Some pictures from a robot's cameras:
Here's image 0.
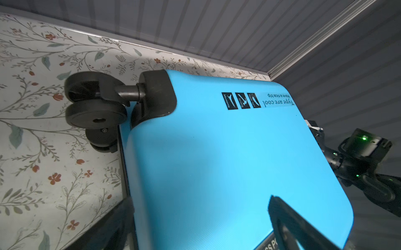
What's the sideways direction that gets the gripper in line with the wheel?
Left

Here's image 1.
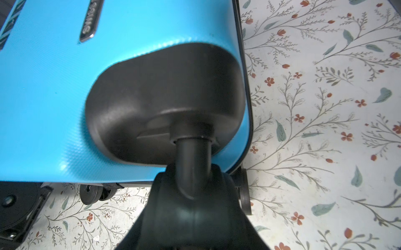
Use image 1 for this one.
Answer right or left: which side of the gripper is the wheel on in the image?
Left

